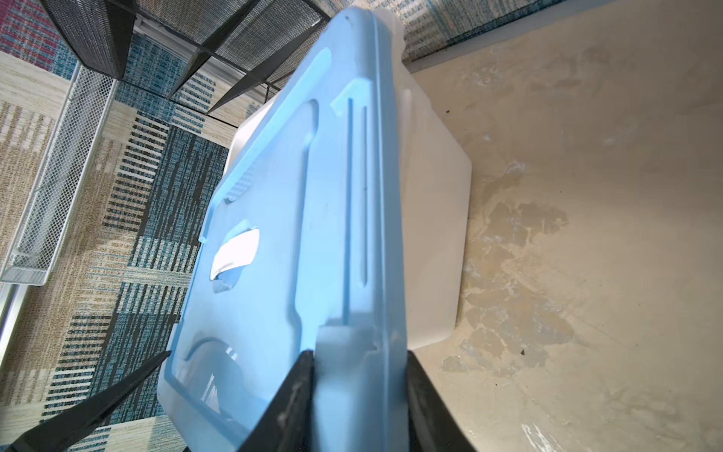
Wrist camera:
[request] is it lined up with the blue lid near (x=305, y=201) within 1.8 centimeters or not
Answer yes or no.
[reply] no
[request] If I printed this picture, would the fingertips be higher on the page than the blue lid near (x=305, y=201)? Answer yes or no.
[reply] No.
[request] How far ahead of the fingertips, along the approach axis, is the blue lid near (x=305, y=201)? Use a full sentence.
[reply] The axial distance from the jaws to the blue lid near (x=305, y=201) is 7 centimeters.
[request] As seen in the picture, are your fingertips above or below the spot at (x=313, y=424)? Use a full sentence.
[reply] The fingertips appear above the spot at (x=313, y=424) in the picture.
